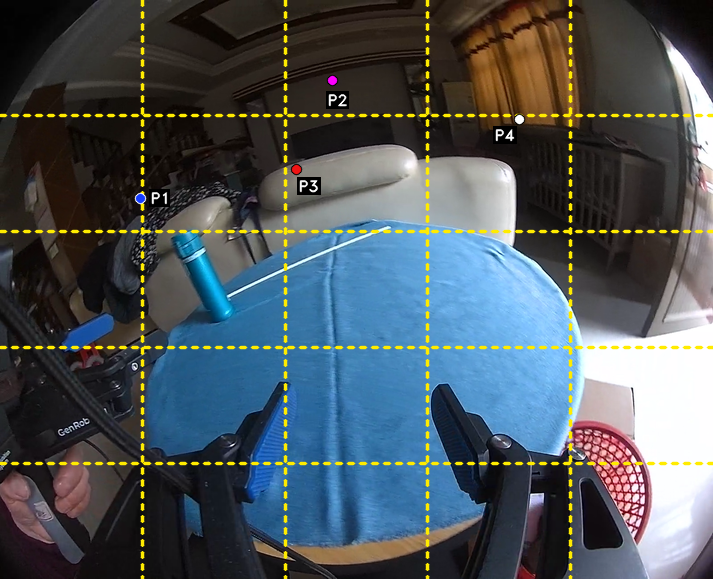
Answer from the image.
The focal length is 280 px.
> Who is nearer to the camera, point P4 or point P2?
point P4
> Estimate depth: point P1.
roughly 2.147 metres
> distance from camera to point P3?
roughly 0.775 metres
